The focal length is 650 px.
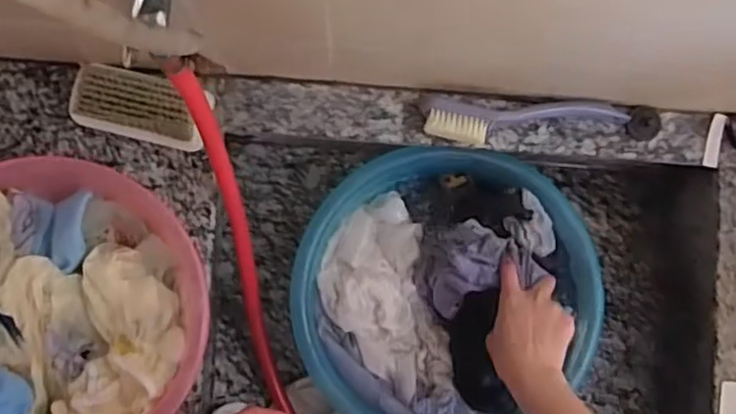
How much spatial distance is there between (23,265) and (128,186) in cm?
11.3

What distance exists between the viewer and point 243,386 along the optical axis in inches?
32.48

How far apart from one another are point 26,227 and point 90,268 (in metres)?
0.077

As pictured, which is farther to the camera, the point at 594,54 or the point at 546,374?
the point at 594,54

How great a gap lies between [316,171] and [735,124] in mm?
501

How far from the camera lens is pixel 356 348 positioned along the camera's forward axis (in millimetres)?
751

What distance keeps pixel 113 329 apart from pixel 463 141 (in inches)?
15.16

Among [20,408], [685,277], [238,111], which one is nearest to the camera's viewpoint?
[20,408]

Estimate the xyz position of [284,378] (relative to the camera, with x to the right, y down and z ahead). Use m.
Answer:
(-0.104, 0.218, 0.810)

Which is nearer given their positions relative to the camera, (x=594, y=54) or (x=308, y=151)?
(x=594, y=54)

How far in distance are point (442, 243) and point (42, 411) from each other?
437 mm

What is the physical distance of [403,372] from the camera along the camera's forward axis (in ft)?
2.442

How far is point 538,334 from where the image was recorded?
25.40 inches

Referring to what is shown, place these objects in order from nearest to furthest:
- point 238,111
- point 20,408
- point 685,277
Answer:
point 20,408 → point 238,111 → point 685,277

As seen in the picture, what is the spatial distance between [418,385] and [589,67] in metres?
0.412

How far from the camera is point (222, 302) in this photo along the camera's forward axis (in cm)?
84.0

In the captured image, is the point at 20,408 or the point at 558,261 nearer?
the point at 20,408

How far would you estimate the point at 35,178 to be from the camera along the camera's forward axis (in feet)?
2.006

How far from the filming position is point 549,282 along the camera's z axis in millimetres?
708

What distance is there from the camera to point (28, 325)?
567 millimetres

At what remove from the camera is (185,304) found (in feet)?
1.993

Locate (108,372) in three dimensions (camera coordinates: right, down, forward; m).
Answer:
(-0.226, 0.146, 0.567)

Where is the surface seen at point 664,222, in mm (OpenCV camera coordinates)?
(400, 24, 868)
